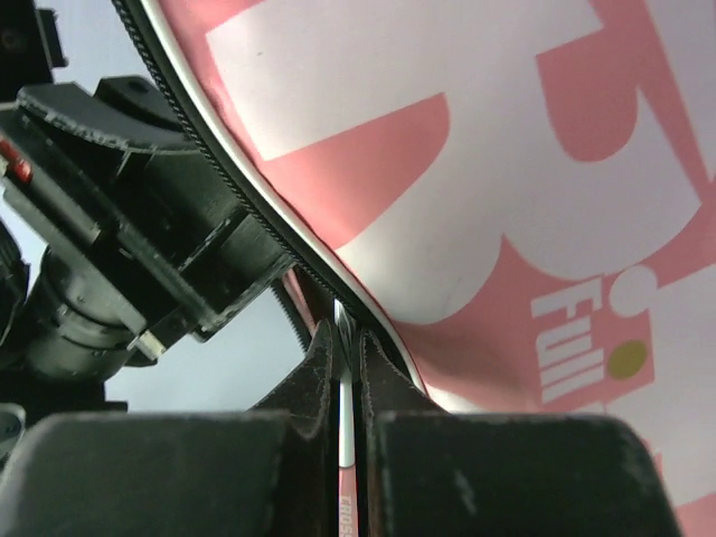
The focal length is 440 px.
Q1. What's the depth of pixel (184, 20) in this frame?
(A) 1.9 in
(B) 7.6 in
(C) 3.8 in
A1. (C) 3.8 in

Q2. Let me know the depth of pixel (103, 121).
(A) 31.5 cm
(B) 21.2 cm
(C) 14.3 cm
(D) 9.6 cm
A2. (C) 14.3 cm

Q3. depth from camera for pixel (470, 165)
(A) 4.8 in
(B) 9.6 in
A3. (A) 4.8 in

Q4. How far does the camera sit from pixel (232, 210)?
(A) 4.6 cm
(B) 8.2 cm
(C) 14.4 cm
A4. (C) 14.4 cm

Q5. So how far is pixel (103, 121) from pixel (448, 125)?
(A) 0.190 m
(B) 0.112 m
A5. (B) 0.112 m

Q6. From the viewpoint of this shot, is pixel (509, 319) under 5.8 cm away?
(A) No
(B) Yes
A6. (A) No

